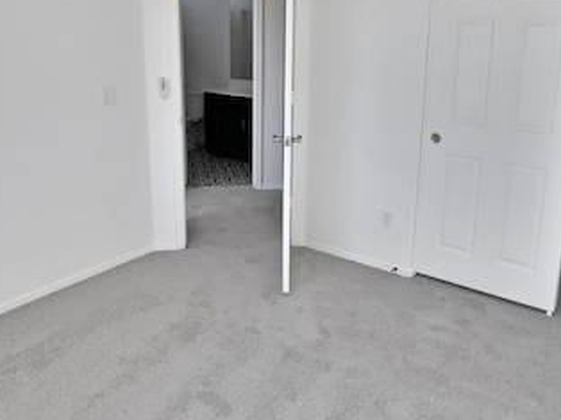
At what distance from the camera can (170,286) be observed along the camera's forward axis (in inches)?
158

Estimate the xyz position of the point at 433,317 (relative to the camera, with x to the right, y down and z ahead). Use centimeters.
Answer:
(82, 59, 369)

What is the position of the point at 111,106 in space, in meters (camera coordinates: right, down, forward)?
(-1.06, -0.64, 4.15)

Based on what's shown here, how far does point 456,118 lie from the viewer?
3951 mm

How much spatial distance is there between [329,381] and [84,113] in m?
2.18

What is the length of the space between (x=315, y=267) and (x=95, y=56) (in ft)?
6.26

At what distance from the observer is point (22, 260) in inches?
145

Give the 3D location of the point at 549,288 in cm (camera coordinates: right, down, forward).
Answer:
(144, 43, 373)

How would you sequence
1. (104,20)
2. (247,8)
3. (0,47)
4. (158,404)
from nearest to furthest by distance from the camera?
(158,404) → (0,47) → (104,20) → (247,8)

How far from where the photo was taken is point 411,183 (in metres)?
4.19

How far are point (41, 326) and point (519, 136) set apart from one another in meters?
2.74

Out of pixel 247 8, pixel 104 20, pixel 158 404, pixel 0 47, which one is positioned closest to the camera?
pixel 158 404

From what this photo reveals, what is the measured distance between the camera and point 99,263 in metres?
4.22

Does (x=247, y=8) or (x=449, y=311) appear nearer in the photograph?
(x=449, y=311)

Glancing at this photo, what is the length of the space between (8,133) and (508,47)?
105 inches

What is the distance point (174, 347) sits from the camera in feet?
10.6

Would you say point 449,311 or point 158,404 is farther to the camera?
point 449,311

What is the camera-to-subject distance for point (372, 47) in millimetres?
4195

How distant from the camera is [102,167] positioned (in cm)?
415

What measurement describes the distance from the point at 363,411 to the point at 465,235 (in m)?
1.65

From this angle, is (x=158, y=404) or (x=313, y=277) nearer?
(x=158, y=404)

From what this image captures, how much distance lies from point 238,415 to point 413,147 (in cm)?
213

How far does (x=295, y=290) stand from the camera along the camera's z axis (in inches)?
158
